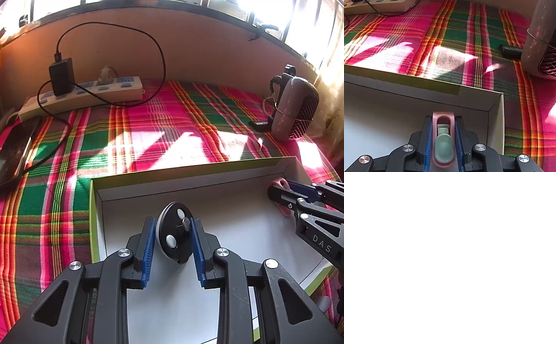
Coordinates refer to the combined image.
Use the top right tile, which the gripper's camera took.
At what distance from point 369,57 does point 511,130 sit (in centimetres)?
20.4

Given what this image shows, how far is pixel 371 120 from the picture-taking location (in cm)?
12.5

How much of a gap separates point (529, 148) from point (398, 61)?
189 millimetres

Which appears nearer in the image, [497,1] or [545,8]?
[545,8]

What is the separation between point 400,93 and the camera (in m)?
0.14

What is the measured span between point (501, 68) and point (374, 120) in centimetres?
17.0

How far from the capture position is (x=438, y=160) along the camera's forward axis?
0.09m

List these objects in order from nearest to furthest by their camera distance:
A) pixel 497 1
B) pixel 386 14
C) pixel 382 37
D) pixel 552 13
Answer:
pixel 552 13 → pixel 382 37 → pixel 386 14 → pixel 497 1

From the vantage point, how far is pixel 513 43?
232 mm

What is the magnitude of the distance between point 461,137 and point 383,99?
0.10m

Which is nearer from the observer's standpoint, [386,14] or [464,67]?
[464,67]

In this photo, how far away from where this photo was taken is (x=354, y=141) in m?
0.11

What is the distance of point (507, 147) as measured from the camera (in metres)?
0.12

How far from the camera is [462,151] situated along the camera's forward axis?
0.08m

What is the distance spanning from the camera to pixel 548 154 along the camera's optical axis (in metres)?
0.12

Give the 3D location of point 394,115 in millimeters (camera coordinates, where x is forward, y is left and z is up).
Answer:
(132, 54, -29)

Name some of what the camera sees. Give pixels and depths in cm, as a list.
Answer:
- pale green insert (443,137): 10.2 cm

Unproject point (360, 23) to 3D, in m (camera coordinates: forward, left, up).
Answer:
(0.240, 0.190, 0.136)
